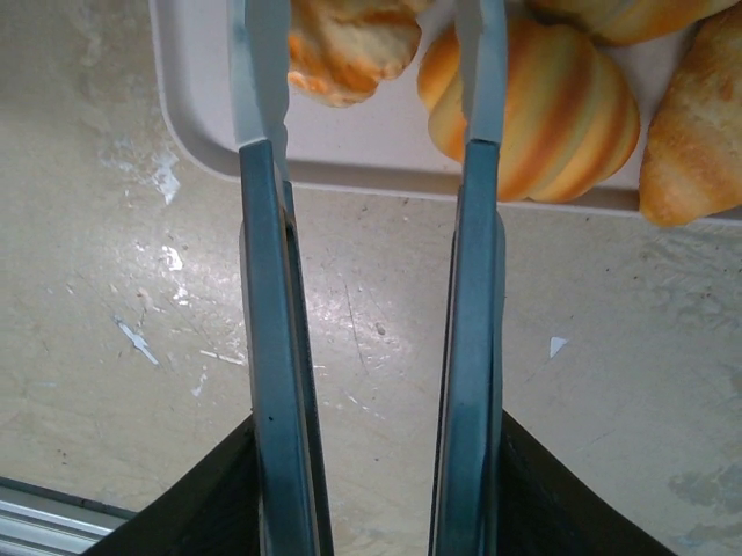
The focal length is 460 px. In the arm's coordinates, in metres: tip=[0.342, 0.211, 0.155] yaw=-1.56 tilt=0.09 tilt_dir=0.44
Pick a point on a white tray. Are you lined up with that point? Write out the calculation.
White tray: pixel (348, 162)
Going straight down, the gripper lands at: (389, 225)
Gap right in the picture ≈ -0.019 m
Gap up in the picture ≈ 0.032 m
Picture right, in the arm's axes = (cos(yaw), sin(yaw)) = (cos(-1.56), sin(-1.56)) = (0.011, -1.000)
Picture up, in the arm's axes = (-sin(yaw), cos(yaw)) = (1.000, 0.011)
Move = gap right × picture right + gap up × picture up = -0.019 × (0.011, -1.000) + 0.032 × (1.000, 0.011) = (0.032, 0.019) m
New position = tip + move = (0.342, 0.211) + (0.032, 0.019) = (0.374, 0.230) m
Length of the move = √(0.032² + 0.019²) = 0.037 m
Lined up (within 0.02 m)? 0.037 ≥ 0.02, so no
